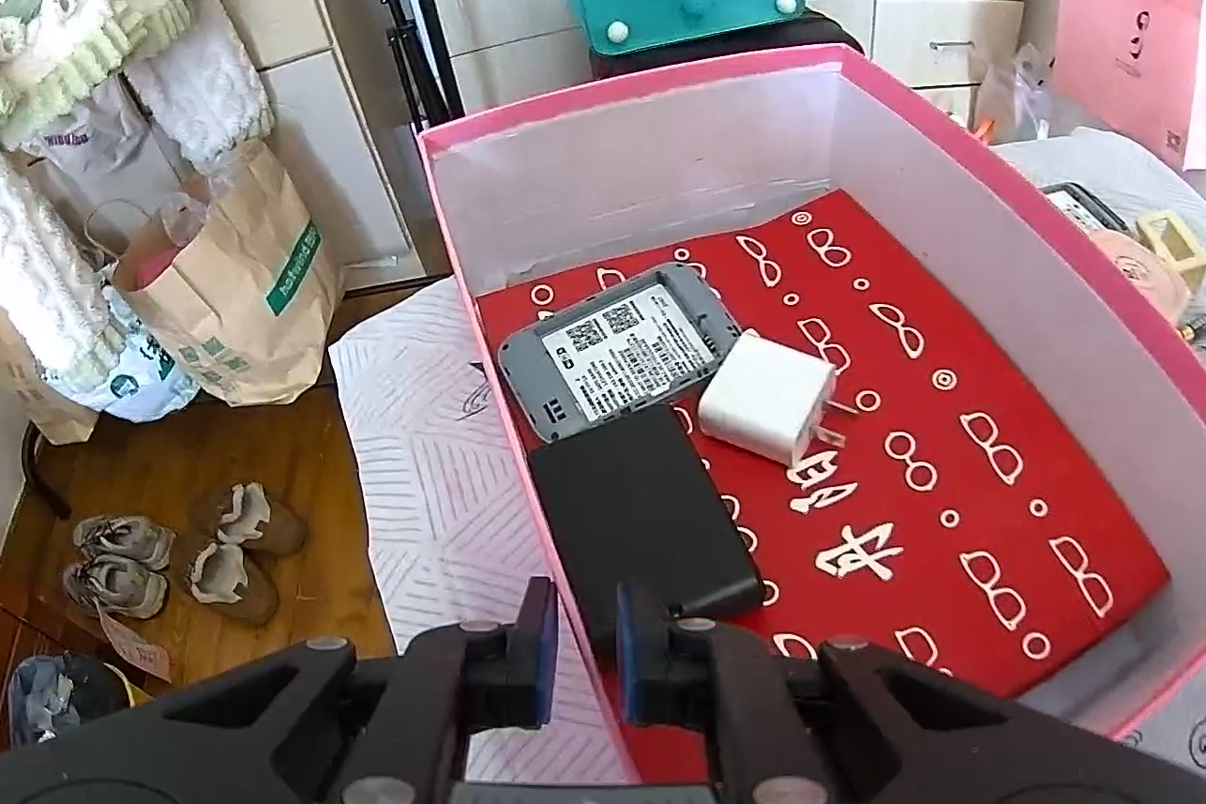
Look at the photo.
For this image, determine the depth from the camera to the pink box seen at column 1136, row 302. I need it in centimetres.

17.3 centimetres

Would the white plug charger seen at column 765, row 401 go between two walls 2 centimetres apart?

No

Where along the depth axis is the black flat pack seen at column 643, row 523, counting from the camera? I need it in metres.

0.243 metres

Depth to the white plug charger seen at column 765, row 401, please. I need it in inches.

10.1 inches

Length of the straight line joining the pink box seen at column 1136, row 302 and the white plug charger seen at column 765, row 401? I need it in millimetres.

145 millimetres

